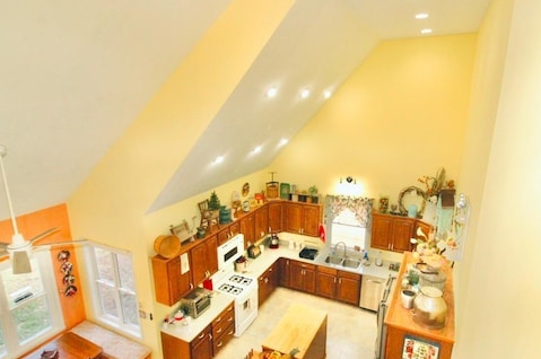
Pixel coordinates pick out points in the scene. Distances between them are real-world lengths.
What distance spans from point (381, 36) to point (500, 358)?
5394 mm

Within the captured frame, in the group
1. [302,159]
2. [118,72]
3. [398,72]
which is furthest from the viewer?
[302,159]

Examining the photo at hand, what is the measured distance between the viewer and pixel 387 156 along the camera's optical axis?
6712 mm

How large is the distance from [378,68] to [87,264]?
21.2 feet

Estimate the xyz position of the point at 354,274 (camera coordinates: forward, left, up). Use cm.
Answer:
(689, -176, -203)

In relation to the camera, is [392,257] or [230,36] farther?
[392,257]

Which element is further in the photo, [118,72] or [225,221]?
[225,221]

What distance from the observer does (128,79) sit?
3.57 m

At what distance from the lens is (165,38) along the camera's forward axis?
3334 mm

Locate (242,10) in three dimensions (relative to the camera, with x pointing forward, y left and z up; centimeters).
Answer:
(331, 28, 165)

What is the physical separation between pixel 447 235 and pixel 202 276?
387cm

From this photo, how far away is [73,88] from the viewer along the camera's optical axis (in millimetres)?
3221

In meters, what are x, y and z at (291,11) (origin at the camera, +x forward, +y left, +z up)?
(3.09, -0.19, 1.53)

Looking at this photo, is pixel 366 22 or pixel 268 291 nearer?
pixel 366 22

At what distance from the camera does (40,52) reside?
8.77ft

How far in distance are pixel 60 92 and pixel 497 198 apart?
3739 mm

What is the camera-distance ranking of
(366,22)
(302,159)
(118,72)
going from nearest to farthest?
1. (118,72)
2. (366,22)
3. (302,159)

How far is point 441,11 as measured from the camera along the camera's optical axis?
412 centimetres

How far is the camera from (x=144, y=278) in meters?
4.95

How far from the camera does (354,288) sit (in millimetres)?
6923

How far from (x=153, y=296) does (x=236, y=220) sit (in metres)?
2.19

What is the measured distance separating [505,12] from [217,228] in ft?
16.3

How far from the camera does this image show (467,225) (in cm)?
323
